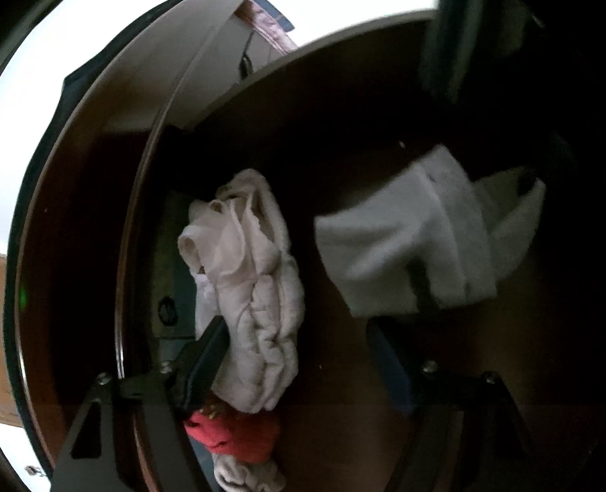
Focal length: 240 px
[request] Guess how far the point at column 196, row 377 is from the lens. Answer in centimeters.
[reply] Around 7.1 centimeters
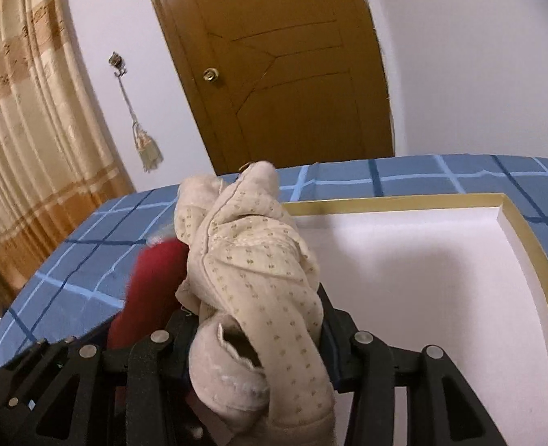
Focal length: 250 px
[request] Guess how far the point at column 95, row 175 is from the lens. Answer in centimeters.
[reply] Around 90.3 centimeters
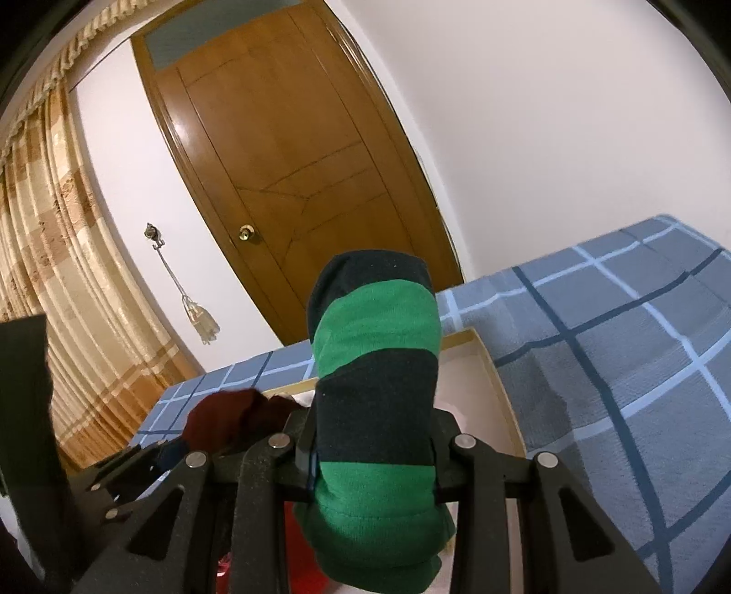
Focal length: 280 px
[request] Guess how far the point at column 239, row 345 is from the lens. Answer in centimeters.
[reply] Around 118.8 centimeters
